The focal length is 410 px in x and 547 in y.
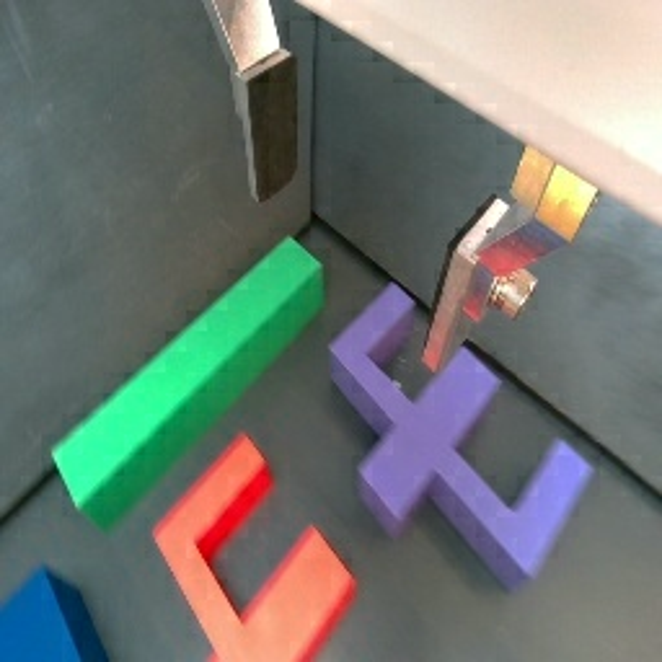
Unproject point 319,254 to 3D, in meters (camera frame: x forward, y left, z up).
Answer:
(0.369, 0.003, 0.054)

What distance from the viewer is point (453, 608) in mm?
229

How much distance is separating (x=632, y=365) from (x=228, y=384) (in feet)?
0.863

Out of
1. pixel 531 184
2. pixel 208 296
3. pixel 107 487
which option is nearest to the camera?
pixel 531 184

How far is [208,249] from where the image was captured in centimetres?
32.8

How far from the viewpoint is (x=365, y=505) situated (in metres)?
0.259

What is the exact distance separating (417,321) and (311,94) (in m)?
0.169

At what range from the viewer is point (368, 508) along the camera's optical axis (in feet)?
0.847

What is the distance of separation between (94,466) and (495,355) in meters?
0.275

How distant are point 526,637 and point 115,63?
1.257 ft

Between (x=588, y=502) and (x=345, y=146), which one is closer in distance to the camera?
(x=588, y=502)

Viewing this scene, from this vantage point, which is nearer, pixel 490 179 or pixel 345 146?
pixel 490 179

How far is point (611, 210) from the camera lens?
0.786ft

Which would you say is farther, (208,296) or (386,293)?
(208,296)

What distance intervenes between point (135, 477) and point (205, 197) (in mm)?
169

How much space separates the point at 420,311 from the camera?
0.332m

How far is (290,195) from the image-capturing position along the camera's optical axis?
0.368 metres

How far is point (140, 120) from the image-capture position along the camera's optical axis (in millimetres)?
299

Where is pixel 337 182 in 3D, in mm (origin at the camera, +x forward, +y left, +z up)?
(356, -13, 100)

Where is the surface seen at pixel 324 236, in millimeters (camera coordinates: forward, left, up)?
(380, -1, 68)

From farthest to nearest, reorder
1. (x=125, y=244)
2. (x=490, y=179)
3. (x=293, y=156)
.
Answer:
(x=125, y=244) → (x=490, y=179) → (x=293, y=156)

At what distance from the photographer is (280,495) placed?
0.265m

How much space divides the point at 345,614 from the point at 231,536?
7.8 centimetres
